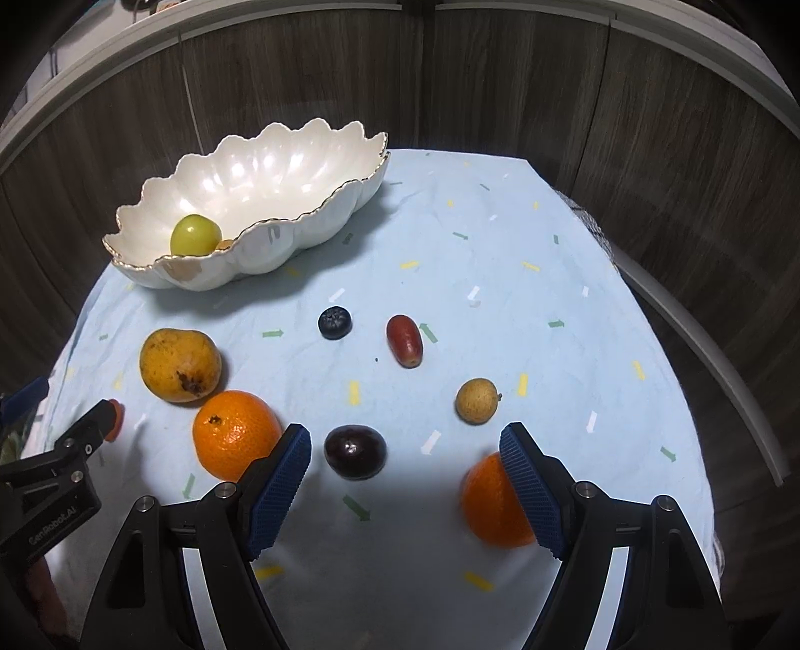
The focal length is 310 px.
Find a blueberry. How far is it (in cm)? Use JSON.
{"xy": [335, 322], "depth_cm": 18.5}
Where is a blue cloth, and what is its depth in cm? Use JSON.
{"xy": [500, 249], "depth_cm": 24.3}
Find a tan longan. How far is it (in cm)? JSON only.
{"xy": [477, 401], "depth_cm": 14.7}
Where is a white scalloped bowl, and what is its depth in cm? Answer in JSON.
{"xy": [299, 165], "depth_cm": 30.6}
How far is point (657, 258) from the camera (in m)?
0.292
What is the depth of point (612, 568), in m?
0.102
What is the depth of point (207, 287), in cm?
18.0
